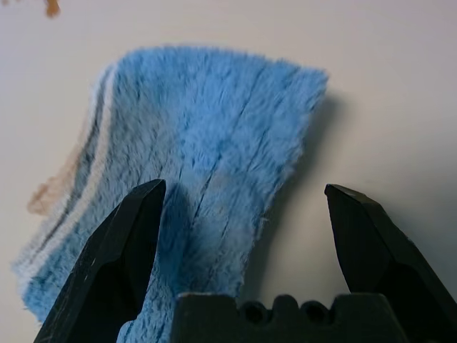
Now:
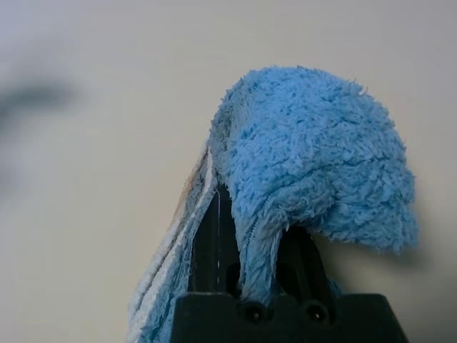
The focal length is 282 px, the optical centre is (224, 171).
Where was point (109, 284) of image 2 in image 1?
out of view
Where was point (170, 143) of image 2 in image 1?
out of view
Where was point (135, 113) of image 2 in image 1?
out of view
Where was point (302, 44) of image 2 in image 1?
out of view
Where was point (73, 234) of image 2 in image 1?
out of view
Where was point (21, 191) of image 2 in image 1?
out of view
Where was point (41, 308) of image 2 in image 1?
out of view
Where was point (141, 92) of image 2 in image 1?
out of view
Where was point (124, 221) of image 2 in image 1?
out of view
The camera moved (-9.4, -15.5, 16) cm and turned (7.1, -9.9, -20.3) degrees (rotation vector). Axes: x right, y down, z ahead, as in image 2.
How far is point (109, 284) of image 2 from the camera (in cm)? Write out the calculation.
Match in image 1: out of view, so can't triangulate
Estimated depth ≈ 13.1 cm
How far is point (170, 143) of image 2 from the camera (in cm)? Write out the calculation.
Match in image 1: out of view, so can't triangulate
Estimated depth ≈ 16.7 cm
